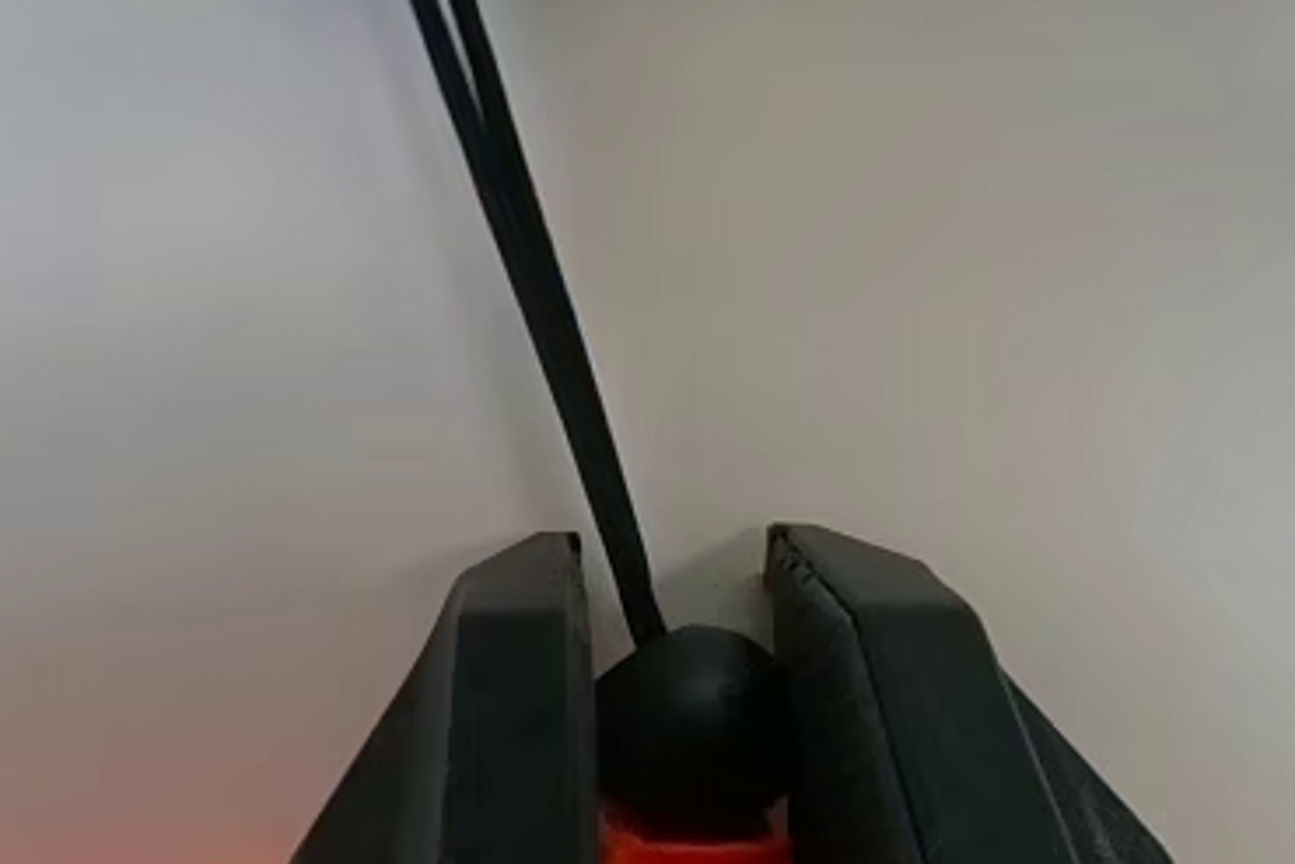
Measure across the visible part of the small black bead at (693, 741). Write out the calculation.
True size ~ 1.4 cm
Endpoints: (693, 627), (693, 837)
Size in the image = 837 - 627 = 210 px
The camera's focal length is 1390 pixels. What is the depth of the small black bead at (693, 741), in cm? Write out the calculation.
Depth = focal length * true size / size in the image = 1390 * 1.4 / 210 = 9.3 cm
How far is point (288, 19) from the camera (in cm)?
11.5
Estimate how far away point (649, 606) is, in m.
0.10
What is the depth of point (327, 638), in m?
0.11
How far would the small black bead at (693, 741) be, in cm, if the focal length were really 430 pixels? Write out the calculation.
Depth = focal length * true size / size in the image = 430 * 1.4 / 210 = 2.9 cm
